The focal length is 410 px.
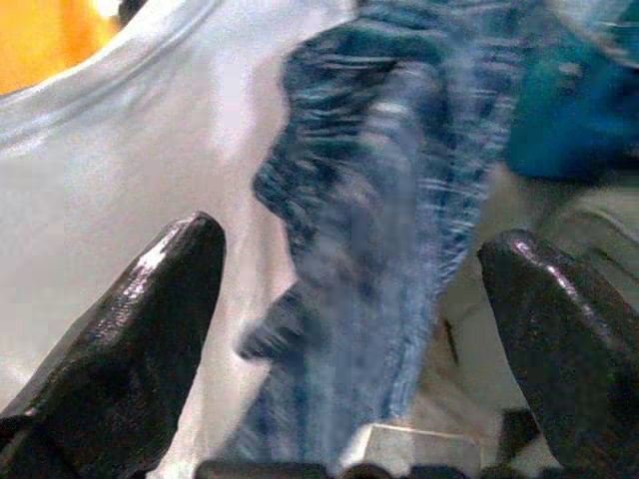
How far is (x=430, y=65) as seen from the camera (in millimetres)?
140

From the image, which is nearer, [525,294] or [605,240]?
[525,294]

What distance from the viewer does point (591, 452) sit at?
2.58 inches

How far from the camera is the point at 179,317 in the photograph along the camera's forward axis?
77 mm

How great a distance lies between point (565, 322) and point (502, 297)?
0.072 feet

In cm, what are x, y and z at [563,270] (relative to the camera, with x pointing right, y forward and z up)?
(4.5, 7.6, -0.7)

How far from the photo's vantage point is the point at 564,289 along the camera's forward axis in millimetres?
72

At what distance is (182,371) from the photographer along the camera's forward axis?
0.08 m

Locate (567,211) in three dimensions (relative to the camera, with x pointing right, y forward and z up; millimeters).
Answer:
(297, 490, 30)

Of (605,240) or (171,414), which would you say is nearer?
(171,414)

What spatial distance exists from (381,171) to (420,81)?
38 millimetres

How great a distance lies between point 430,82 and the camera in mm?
139

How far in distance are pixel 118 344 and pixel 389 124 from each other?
0.10m

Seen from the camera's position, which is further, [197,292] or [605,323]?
[197,292]

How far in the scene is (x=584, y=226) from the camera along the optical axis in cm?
47.1

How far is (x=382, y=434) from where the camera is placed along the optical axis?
761 millimetres

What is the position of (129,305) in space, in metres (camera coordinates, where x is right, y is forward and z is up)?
(-0.031, 0.066, -0.011)

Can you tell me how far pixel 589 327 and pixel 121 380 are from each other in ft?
0.24

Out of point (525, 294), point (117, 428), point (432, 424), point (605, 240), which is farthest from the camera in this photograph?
point (432, 424)

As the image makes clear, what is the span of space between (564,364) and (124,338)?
0.07 meters

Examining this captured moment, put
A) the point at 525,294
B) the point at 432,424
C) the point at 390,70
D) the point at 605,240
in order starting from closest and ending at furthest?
the point at 525,294, the point at 390,70, the point at 605,240, the point at 432,424

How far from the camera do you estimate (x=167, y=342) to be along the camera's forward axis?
0.237 ft
